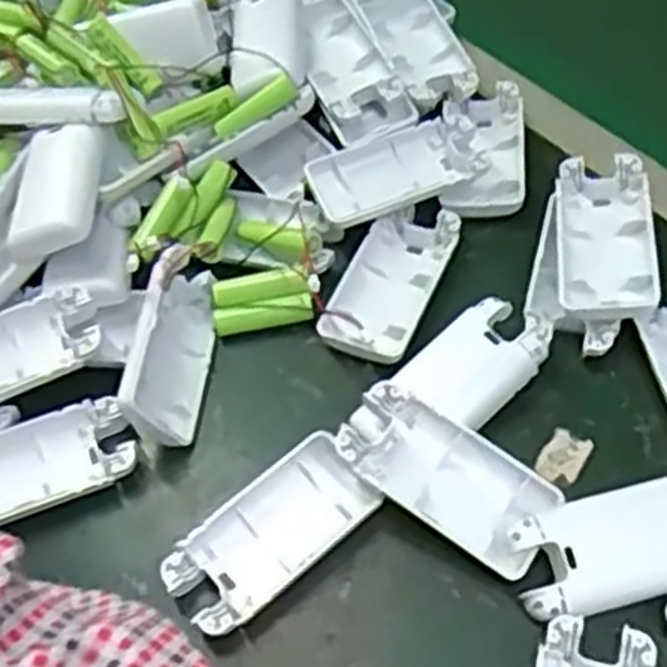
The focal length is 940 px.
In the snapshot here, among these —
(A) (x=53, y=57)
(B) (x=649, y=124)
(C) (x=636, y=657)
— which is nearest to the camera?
(C) (x=636, y=657)

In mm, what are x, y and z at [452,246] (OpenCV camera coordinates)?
(62, -45, 485)

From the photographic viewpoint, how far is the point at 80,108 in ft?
1.612

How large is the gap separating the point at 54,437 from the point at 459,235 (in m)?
0.224

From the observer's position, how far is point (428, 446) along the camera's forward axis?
0.408 m

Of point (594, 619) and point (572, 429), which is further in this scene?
point (572, 429)

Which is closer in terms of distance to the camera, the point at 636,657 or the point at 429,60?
the point at 636,657

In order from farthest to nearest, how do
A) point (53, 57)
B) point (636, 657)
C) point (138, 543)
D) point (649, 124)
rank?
point (649, 124)
point (53, 57)
point (138, 543)
point (636, 657)

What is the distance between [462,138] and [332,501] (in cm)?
21.4

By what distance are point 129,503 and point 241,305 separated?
0.360 feet

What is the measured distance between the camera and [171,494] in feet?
1.441

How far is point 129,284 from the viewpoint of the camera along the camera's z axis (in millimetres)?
477

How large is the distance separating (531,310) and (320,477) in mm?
131

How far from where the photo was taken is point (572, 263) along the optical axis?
0.452 metres

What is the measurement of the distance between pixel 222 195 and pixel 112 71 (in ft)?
0.285

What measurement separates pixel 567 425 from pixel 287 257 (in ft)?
0.525

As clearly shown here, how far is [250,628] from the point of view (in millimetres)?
392

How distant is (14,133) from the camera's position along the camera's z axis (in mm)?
520

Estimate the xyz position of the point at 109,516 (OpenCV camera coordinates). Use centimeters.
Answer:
(-10.3, 8.4, 43.8)

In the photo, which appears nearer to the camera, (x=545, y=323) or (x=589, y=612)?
(x=589, y=612)

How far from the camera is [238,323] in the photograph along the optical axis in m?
0.474

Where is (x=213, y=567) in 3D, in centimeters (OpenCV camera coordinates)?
(-5.1, 9.9, 40.4)

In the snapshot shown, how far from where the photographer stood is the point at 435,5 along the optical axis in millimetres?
581
